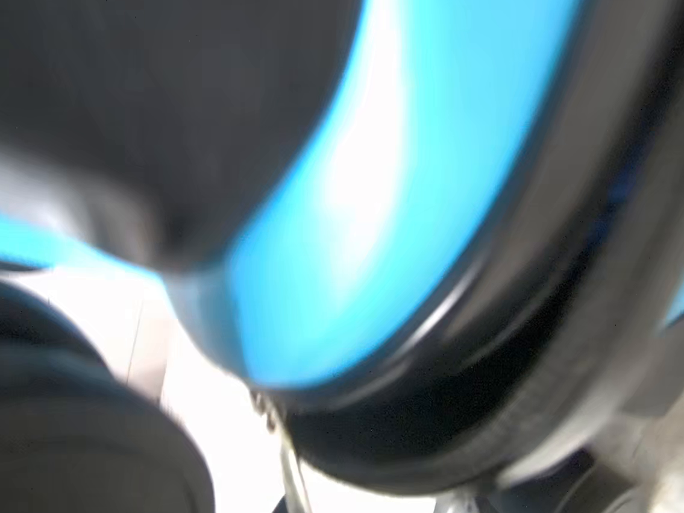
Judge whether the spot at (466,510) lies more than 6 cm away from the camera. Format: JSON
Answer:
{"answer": true}
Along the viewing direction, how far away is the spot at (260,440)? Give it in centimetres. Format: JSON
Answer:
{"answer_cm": 36.6}
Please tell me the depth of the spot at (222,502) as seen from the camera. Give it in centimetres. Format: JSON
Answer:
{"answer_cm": 41.2}
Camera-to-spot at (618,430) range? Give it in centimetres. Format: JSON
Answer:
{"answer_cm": 13.4}
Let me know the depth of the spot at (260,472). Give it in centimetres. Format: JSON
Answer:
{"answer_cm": 35.6}
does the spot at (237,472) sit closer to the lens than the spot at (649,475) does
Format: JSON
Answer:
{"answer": false}
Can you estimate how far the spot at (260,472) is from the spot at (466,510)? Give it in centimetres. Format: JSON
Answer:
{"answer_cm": 31.4}
